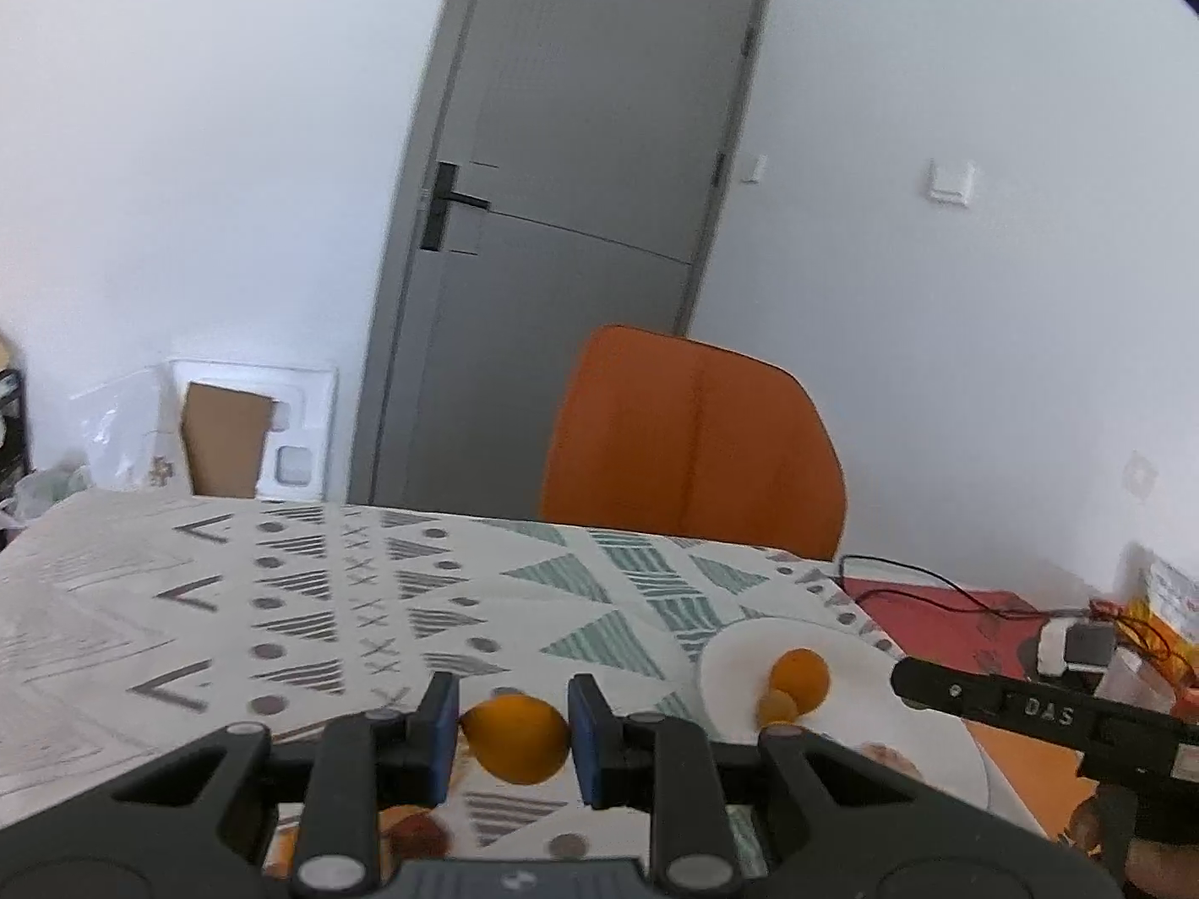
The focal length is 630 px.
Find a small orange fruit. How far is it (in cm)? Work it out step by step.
Pixel: (515, 738)
Endpoints: (485, 700), (551, 776)
Size in pixels = √((551 − 485)² + (776 − 700)²) = 101 px
Physical size ≈ 2.2 cm
Distance from the camera = focal length × physical size / size in pixels = 630 × 2.2 / 101 = 13.7 cm
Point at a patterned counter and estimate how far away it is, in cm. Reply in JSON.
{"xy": [100, 617], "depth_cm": 30.5}
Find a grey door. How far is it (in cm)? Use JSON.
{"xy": [573, 228], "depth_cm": 152.0}
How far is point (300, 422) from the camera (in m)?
1.577
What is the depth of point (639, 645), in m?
0.406
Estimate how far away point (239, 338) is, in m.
1.453
